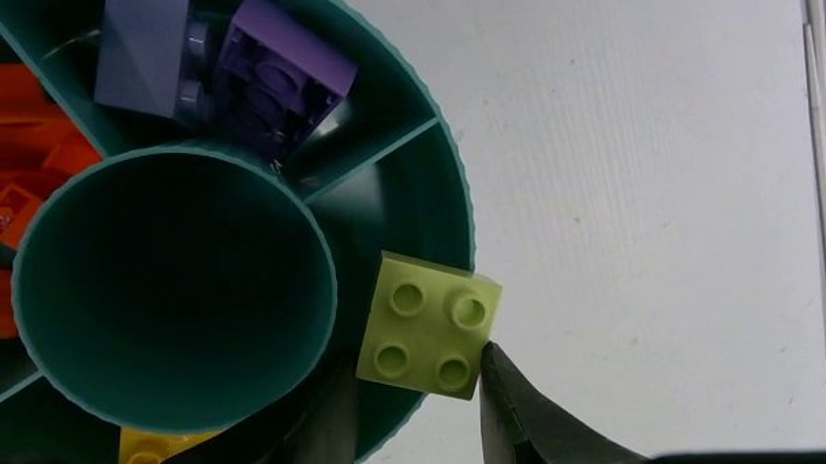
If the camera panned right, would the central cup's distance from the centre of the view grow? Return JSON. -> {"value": "yes"}
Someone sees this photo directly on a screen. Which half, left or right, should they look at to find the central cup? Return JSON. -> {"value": "left"}
